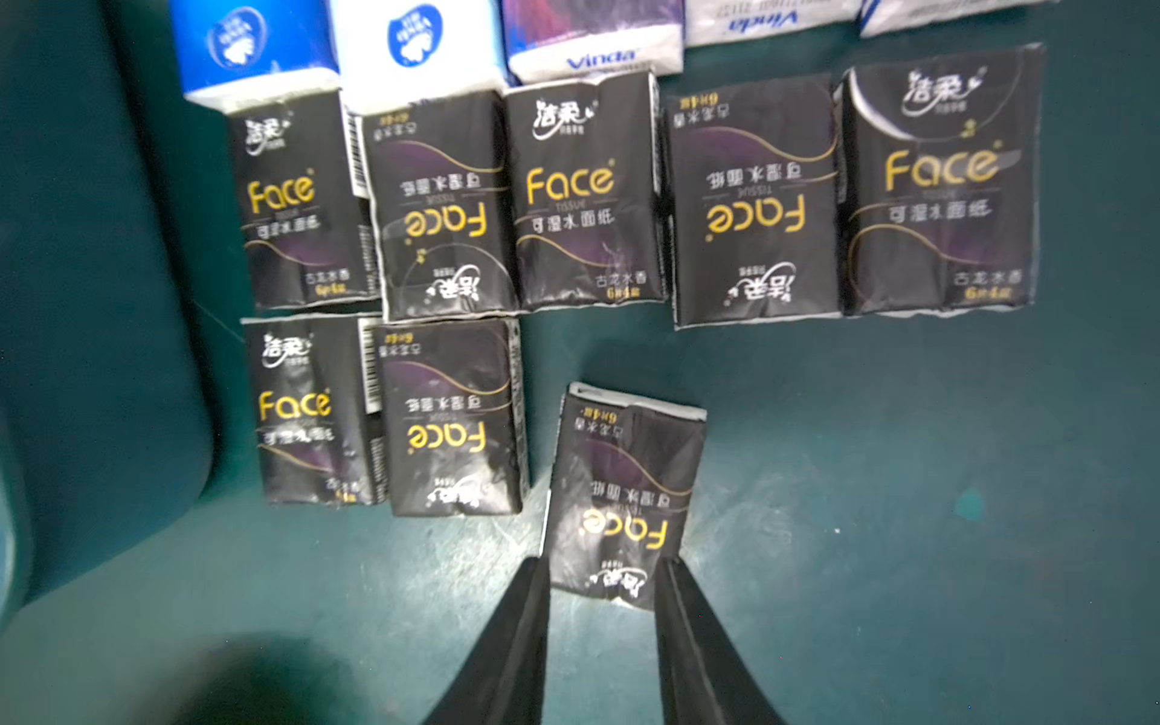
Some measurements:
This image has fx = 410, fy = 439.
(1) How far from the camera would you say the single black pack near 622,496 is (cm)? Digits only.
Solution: 13.0
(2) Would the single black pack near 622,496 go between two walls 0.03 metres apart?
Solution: nope
